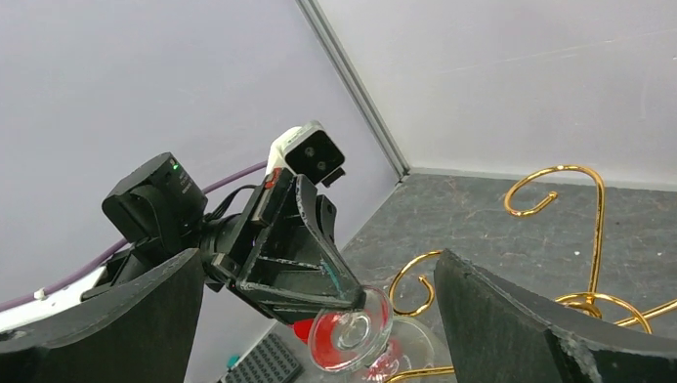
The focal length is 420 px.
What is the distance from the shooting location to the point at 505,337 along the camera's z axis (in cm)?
9.2

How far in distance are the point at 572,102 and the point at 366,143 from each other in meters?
0.489

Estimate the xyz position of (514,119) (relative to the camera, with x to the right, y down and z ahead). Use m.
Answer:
(0.323, -0.131, 0.793)

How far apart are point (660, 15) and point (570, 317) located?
0.621 metres

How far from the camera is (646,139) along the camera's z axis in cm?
65.2

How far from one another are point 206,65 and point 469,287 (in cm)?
81.0

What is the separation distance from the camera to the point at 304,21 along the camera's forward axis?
935mm

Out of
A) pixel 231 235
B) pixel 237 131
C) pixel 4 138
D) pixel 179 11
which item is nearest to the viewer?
pixel 231 235

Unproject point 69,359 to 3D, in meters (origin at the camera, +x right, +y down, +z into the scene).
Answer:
(-0.045, 0.028, 0.068)

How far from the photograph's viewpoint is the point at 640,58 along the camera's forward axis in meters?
0.585

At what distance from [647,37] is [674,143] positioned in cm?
16.8

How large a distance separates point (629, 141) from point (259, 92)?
670 millimetres

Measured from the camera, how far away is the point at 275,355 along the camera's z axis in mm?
783

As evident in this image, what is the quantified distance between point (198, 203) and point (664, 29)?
0.599 m

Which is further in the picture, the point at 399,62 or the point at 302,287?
the point at 399,62

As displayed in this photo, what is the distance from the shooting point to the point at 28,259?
678 millimetres

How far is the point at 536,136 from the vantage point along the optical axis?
784 millimetres

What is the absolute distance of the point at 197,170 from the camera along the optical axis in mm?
832

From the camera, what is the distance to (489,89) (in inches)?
30.96

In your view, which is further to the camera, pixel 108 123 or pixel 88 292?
pixel 108 123

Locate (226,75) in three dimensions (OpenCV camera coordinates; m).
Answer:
(-0.226, -0.231, 0.846)

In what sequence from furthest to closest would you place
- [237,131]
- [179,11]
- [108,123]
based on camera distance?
1. [237,131]
2. [179,11]
3. [108,123]

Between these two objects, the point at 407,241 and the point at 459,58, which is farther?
the point at 407,241
